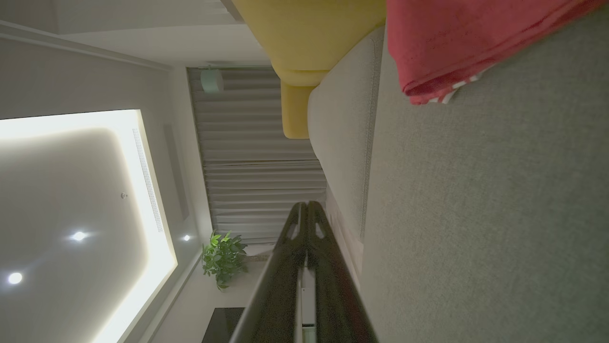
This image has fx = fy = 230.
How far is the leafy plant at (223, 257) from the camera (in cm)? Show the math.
Actual size ≈ 72.1 cm
Edges: (205, 273), (242, 243)
Size in the image = sqrt((242 - 205)^2 + (273 - 243)^2) = 48 px
Depth = focal length * actual size / size in the image = 230 * 72.1 / 48 = 345.5 cm
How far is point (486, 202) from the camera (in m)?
0.147
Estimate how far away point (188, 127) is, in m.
3.413
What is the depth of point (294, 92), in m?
2.540
